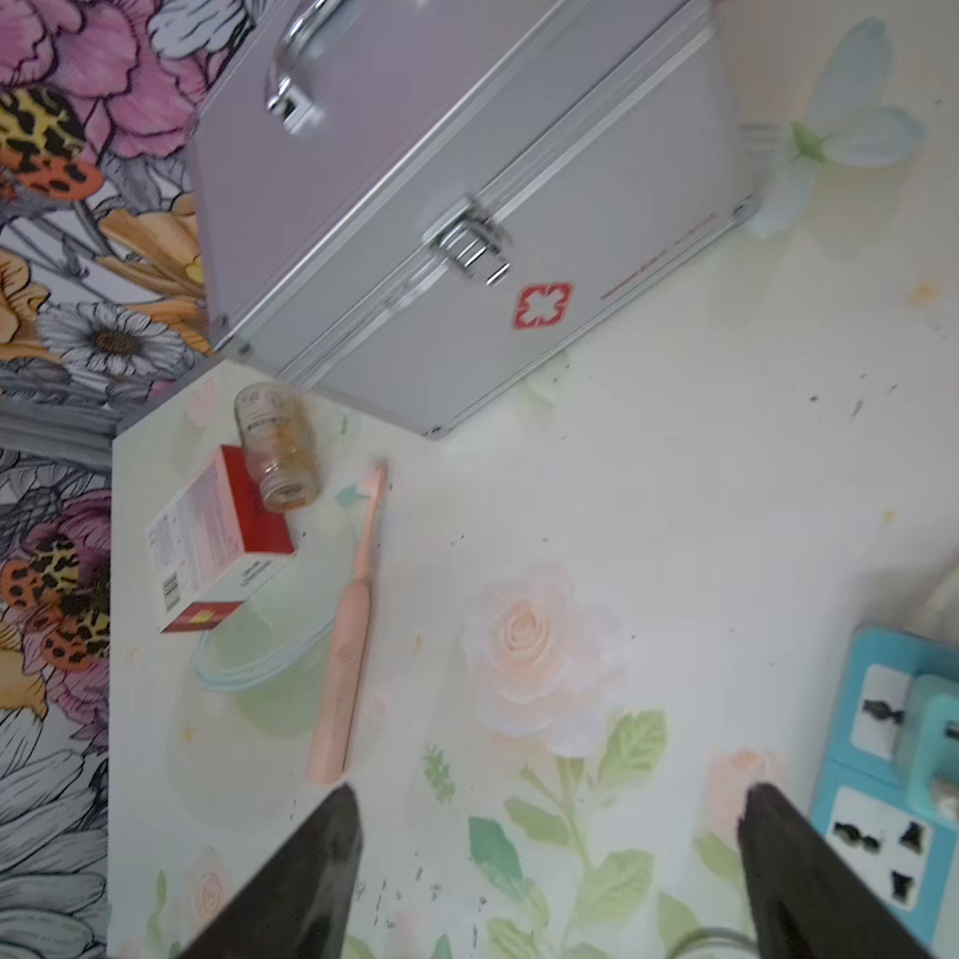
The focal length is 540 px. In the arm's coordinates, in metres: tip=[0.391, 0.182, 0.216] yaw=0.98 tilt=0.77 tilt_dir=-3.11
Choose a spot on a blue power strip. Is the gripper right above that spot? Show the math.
Blue power strip: pixel (879, 832)
Spot straight below the gripper: (755, 659)
Gap right in the image ≈ 0.051 m
Gap up in the image ≈ -0.057 m
Image right, in the arm's axes = (cos(yaw), sin(yaw)) = (cos(0.98), sin(0.98)) = (0.557, 0.830)
Image up, in the arm's axes = (-sin(yaw), cos(yaw)) = (-0.830, 0.557)
Move = gap right × image right + gap up × image up = 0.051 × (0.557, 0.830) + (-0.057) × (-0.830, 0.557) = (0.076, 0.011) m
Goal = tip + move = (0.391, 0.182) + (0.076, 0.011) = (0.467, 0.193) m
Length of the move = √(0.076² + 0.011²) = 0.077 m
Lined up (within 0.02 m)? 0.077 ≥ 0.02, so no
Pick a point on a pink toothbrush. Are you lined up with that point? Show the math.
Pink toothbrush: pixel (351, 630)
Spot straight below the gripper: (755, 659)
Gap right in the image ≈ -0.281 m
Gap up in the image ≈ 0.002 m
Image right, in the arm's axes = (cos(yaw), sin(yaw)) = (cos(0.98), sin(0.98)) = (0.557, 0.830)
Image up, in the arm's axes = (-sin(yaw), cos(yaw)) = (-0.830, 0.557)
Move = gap right × image right + gap up × image up = -0.281 × (0.557, 0.830) + 0.002 × (-0.830, 0.557) = (-0.158, -0.232) m
Goal = tip + move = (0.391, 0.182) + (-0.158, -0.232) = (0.233, -0.050) m
Length of the move = √((-0.158)² + (-0.232)²) = 0.281 m
Lined up (within 0.02 m)? 0.281 ≥ 0.02, so no
